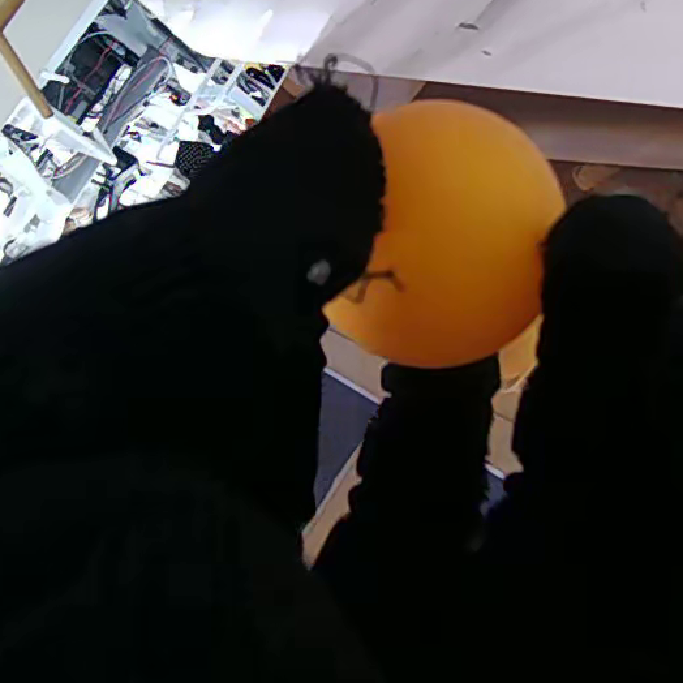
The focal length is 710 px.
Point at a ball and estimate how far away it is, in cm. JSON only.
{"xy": [437, 306], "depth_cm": 11.5}
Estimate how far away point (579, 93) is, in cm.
49.4
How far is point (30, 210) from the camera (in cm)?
310.4
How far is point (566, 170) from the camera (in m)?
0.62
